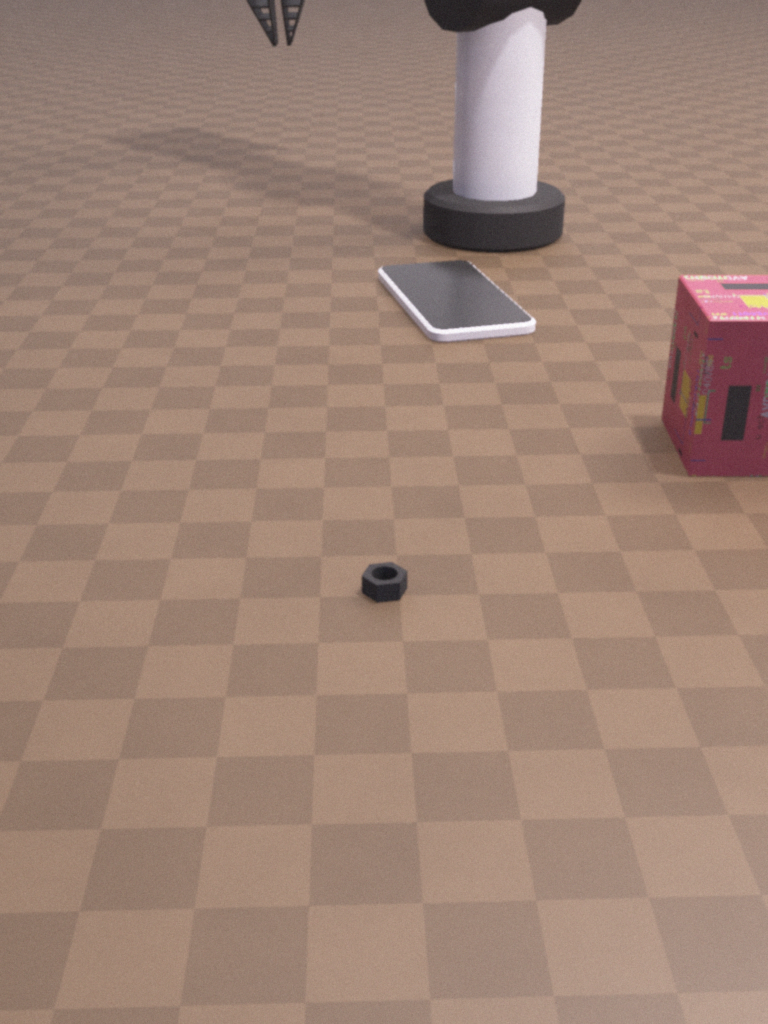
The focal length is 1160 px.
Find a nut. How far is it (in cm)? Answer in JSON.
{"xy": [384, 582], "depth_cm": 45.2}
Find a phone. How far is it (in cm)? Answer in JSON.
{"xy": [455, 301], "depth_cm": 75.6}
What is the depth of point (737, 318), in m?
0.513
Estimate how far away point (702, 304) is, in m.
0.531
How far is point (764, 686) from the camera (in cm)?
40.7
